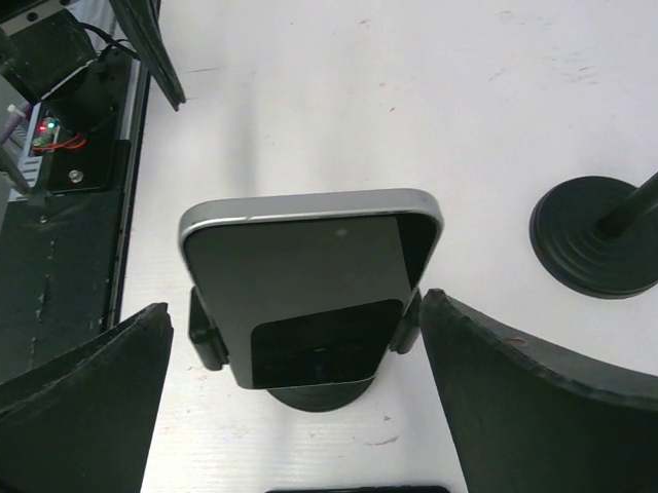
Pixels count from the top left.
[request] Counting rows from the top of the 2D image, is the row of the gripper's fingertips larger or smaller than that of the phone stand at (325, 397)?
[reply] Smaller.
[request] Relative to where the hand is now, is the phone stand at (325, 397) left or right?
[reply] Right.
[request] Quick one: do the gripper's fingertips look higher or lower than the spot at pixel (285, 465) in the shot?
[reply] Higher.
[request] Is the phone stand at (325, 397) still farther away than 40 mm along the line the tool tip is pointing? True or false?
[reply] True.
